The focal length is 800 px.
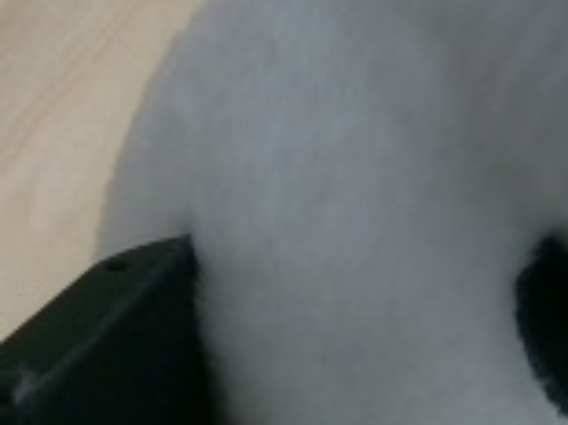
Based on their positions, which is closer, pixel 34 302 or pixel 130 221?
pixel 130 221

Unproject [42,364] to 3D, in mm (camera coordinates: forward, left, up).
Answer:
(71, 19, -12)

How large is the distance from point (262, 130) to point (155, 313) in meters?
0.025

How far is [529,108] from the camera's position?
0.076 meters

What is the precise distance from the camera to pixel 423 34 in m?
0.082

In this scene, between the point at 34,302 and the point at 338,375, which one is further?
the point at 34,302

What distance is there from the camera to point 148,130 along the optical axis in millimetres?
99

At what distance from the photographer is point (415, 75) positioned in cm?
8.4

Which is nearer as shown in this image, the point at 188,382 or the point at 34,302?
the point at 188,382

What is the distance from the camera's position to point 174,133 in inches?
3.71

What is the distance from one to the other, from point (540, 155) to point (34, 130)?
0.172 meters

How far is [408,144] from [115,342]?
0.115 ft

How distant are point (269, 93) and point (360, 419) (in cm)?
3.9

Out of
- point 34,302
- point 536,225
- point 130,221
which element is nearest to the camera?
point 536,225

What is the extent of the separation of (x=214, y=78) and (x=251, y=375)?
0.122ft

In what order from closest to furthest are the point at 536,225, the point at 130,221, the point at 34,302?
1. the point at 536,225
2. the point at 130,221
3. the point at 34,302

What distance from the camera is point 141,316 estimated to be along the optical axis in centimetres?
8.0

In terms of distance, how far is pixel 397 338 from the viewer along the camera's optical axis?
87 mm

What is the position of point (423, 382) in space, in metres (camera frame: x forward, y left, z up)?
(0.085, -0.015, -0.019)

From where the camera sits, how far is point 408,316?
0.086 metres

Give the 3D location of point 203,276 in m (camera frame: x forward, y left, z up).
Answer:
(0.089, 0.008, -0.007)

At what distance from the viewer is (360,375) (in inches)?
3.50
